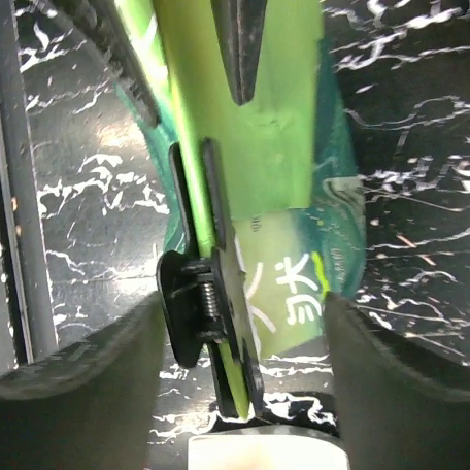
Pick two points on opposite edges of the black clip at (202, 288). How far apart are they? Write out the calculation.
Real size: about 9.5 cm
Edge pixels: (179, 146), (223, 415)
Size in the image = sqrt((223 - 179)^2 + (415 - 146)^2) = 273 px
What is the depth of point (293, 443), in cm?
32.5
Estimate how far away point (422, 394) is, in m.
0.062
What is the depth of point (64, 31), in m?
0.346
